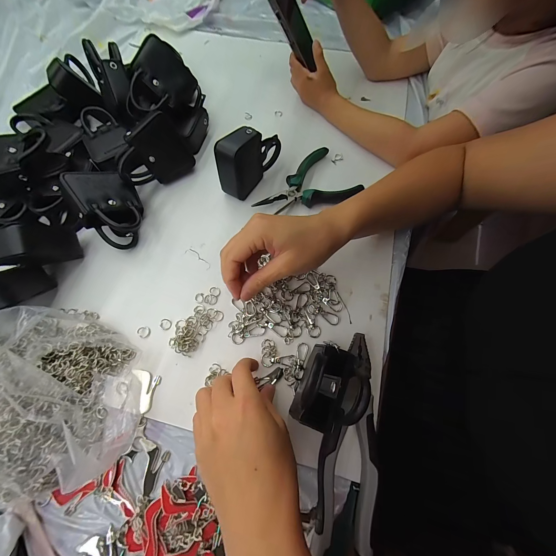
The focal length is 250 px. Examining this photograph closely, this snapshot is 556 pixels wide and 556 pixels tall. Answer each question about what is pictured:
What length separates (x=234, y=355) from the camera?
0.930ft

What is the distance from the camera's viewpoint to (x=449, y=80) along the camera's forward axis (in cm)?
39.1

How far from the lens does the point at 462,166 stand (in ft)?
0.91

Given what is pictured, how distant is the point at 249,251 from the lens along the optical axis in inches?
9.06

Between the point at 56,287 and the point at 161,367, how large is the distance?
0.17m

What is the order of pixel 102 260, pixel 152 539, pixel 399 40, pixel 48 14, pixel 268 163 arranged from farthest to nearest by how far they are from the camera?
pixel 48 14 → pixel 399 40 → pixel 268 163 → pixel 102 260 → pixel 152 539

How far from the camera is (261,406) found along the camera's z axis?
20.4cm

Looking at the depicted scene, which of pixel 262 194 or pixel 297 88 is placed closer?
pixel 262 194

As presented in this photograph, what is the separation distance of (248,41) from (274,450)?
69.7 centimetres

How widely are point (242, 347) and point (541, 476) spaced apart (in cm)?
48.6

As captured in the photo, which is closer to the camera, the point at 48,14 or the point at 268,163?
the point at 268,163

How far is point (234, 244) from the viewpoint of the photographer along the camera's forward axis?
23.7 cm

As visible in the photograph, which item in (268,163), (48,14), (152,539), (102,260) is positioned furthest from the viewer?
(48,14)

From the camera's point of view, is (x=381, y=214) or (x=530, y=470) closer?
(x=381, y=214)

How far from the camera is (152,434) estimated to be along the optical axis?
255mm

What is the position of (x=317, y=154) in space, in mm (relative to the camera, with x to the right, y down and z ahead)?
(60, -188, 380)

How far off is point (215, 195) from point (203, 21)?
0.44m

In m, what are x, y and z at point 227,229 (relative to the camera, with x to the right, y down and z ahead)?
(-0.070, -0.068, 0.347)

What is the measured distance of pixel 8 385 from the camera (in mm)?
243

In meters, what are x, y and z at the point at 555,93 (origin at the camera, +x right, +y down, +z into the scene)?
(0.325, -0.216, 0.291)

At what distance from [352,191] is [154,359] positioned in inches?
13.17

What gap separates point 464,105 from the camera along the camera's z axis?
33.1 centimetres

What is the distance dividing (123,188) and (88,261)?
107 millimetres
